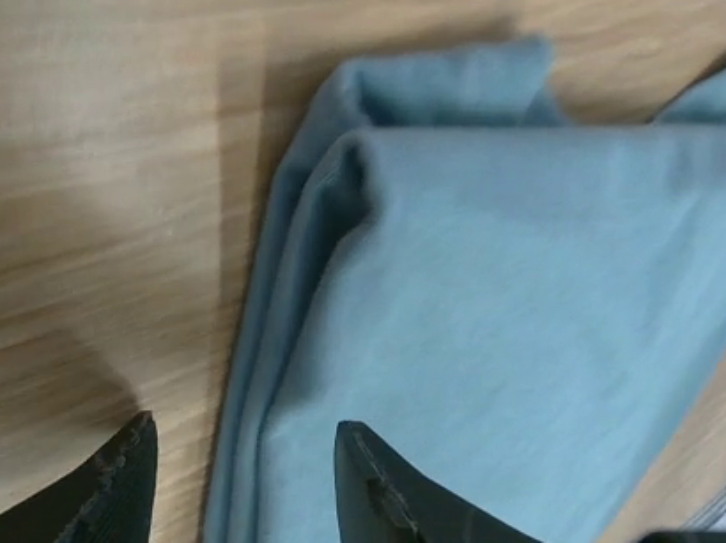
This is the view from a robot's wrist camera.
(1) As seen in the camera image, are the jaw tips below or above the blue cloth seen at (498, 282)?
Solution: below
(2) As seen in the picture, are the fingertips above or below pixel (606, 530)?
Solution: above
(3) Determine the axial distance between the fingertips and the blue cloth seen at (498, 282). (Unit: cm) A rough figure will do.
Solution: about 3 centimeters
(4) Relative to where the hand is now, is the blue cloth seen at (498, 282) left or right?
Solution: right
